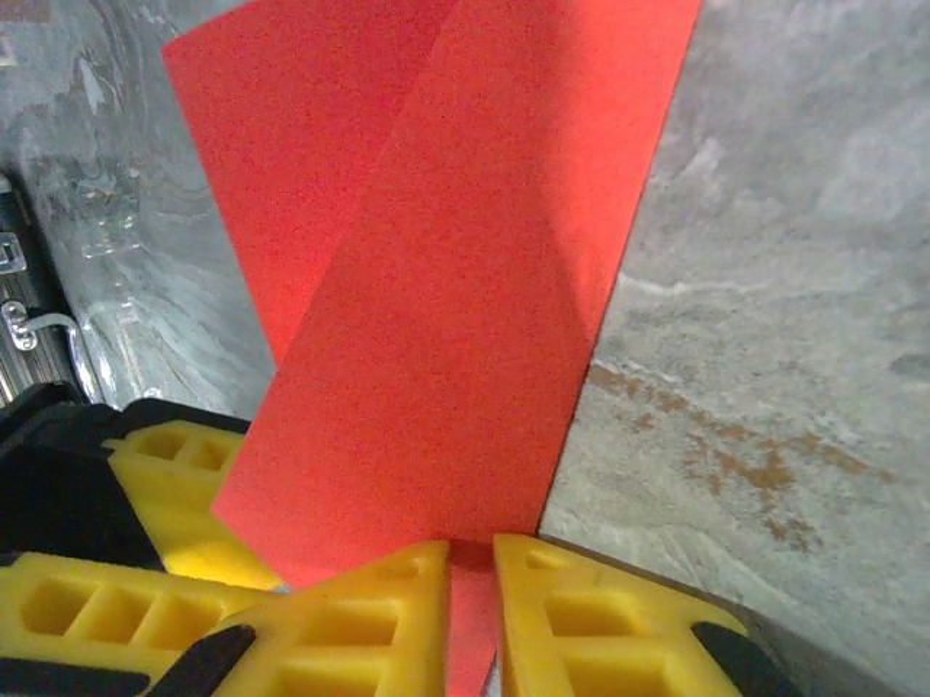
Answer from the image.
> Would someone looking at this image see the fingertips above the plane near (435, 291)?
No.
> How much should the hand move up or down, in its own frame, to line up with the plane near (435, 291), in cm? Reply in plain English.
Move 4.4 centimetres up.
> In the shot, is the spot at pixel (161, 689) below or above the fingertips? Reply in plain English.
The spot at pixel (161, 689) appears below the fingertips in the shot.
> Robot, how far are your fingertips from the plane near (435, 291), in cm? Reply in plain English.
4.6 centimetres.
